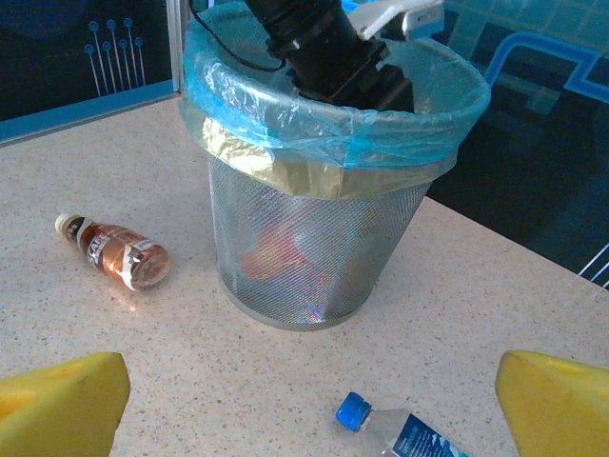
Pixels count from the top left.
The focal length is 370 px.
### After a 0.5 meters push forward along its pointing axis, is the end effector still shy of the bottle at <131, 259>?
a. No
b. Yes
a

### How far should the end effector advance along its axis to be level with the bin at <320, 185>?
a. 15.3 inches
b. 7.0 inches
b

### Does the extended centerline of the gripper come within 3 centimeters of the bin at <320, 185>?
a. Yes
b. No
a

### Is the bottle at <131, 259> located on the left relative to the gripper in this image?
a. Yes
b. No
a

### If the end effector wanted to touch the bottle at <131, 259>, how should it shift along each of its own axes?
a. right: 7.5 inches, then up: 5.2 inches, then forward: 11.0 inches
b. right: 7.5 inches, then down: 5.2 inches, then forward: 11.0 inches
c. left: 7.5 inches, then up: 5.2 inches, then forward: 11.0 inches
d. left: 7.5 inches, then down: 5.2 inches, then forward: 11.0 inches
d

